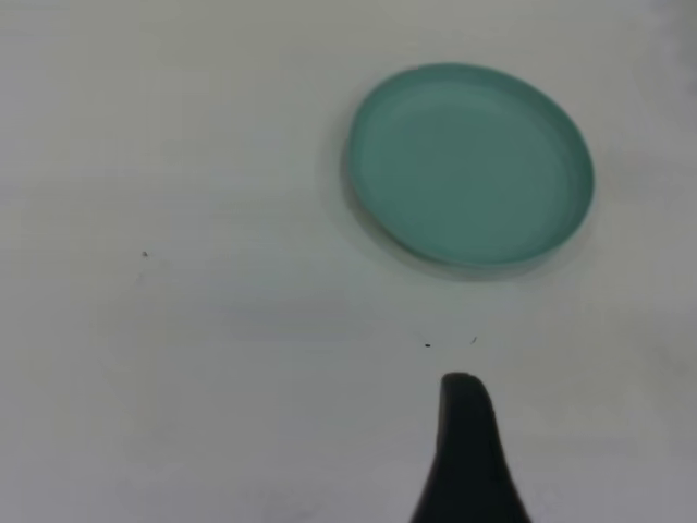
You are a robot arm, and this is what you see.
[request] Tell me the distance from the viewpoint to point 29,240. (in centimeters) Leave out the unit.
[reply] 46.7
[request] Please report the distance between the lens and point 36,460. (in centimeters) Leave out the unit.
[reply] 40.1
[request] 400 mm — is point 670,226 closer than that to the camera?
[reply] no
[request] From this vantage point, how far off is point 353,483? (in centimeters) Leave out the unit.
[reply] 41.7
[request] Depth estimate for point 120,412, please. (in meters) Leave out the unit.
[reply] 0.419
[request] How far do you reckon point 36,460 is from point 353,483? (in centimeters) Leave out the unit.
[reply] 19.0
